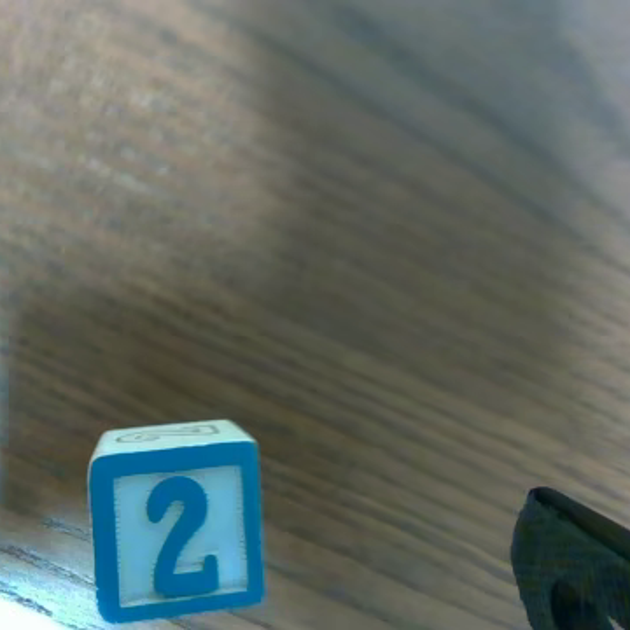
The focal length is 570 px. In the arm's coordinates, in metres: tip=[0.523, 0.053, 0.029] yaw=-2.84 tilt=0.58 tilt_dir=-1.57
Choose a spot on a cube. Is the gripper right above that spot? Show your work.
Cube: at (172, 471)
Going straight down, the gripper lands at: (227, 510)
Gap right in the picture ≈ -0.009 m
Gap up in the picture ≈ 0.007 m
Picture right, in the arm's axes = (cos(yaw), sin(yaw)) = (cos(-2.84), sin(-2.84)) = (-0.955, -0.297)
Picture up, in the arm's axes = (-sin(yaw), cos(yaw)) = (0.297, -0.955)
Move = gap right × picture right + gap up × picture up = -0.009 × (-0.955, -0.297) + 0.007 × (0.297, -0.955) = (0.011, -0.004) m
Goal = tip + move = (0.523, 0.053) + (0.011, -0.004) = (0.534, 0.049) m
Distance to move = √(0.011² + (-0.004)²) = 0.012 m
Lined up (within 0.02 m)? 0.012 < 0.02, so yes
